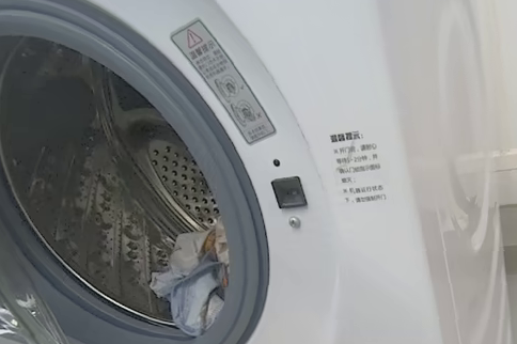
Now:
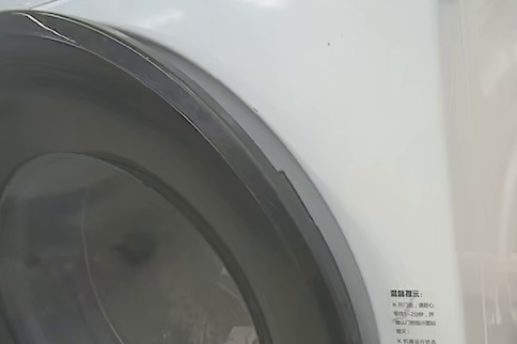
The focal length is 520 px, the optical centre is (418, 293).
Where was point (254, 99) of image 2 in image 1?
out of view
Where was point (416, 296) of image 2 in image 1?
[356, 138]
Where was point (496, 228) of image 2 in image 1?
[434, 78]
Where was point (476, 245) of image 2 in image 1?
[415, 85]
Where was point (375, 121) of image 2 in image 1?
out of view
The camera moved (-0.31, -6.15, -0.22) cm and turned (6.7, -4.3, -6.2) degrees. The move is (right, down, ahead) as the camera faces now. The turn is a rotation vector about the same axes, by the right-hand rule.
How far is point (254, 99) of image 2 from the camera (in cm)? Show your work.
Same point in image 1: out of view, so can't triangulate
Estimated depth ~ 32.4 cm
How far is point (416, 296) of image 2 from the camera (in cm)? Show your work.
Same point in image 1: (356, 138)
Lens distortion: small
With the camera's turn undone = (356, 138) rotated by (-6.7, 4.3, 6.2) degrees = (410, 199)
Disparity in y = 199 - 296 = -97 px
Pixels from centre = 199 - 293 = -94 px
Depth = (focal length * move down - pixels from centre * move ahead) / disparity = (520 * (-6.15) - (-94) * (-0.22)) / (-97) = (-3198 - 20.68) / (-97) = -3218.68 / (-97) = 33.2 cm
